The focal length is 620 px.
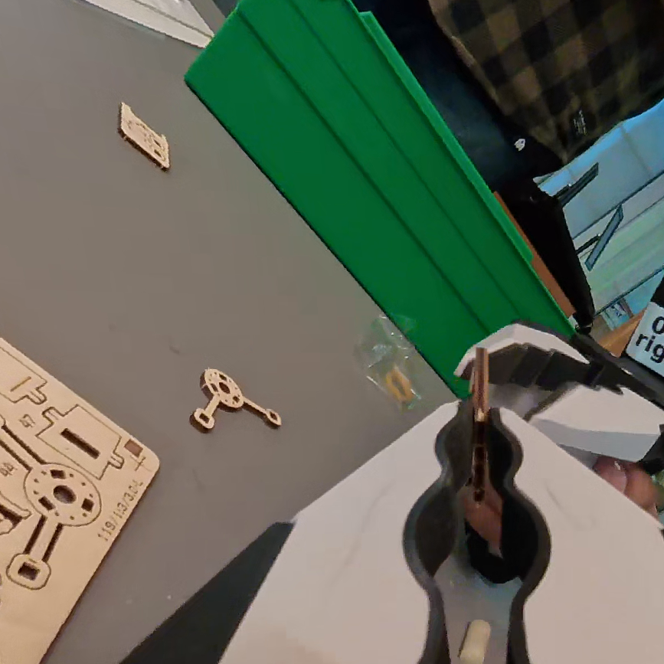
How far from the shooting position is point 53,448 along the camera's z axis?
0.159m

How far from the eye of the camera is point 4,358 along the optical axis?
168mm

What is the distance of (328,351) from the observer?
0.328 metres

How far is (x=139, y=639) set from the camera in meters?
0.139

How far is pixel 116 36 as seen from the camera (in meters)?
0.379

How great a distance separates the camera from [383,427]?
0.319m

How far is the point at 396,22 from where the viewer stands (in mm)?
751

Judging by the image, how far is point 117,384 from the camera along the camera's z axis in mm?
194

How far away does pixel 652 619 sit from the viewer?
6.5 cm
